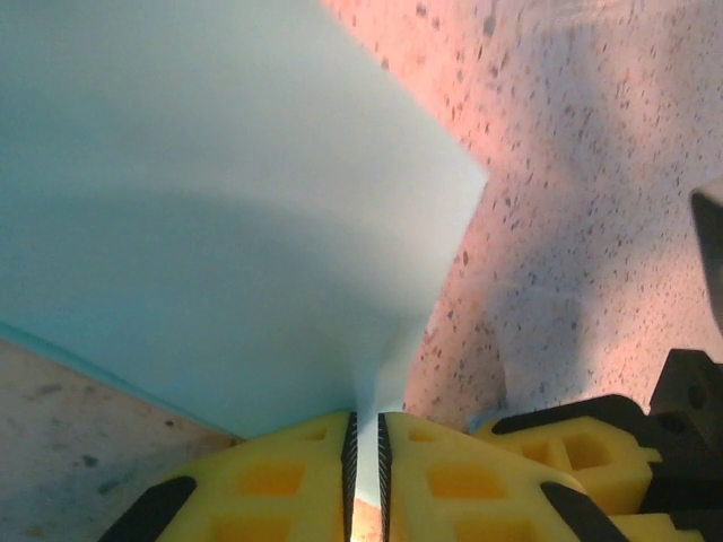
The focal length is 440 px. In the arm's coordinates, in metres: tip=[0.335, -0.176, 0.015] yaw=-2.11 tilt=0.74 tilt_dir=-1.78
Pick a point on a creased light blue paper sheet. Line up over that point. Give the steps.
Creased light blue paper sheet: pixel (237, 211)
Spot straight below the gripper: (349, 419)
Offset right in the image ≈ -0.023 m
Offset up in the image ≈ 0.048 m
Image right, in the arm's axes = (cos(yaw), sin(yaw)) = (cos(-2.11), sin(-2.11)) = (-0.513, -0.858)
Image up, in the arm's axes = (-sin(yaw), cos(yaw)) = (0.858, -0.513)
Move = offset right * image right + offset up * image up = -0.023 * (-0.513, -0.858) + 0.048 * (0.858, -0.513) = (0.053, -0.005) m
New position = tip + move = (0.335, -0.176) + (0.053, -0.005) = (0.388, -0.181) m
Length of the move = sqrt(0.053^2 + (-0.005)^2) = 0.053 m
Lined up already (within 0.02 m)? 0.053 >= 0.02, so no
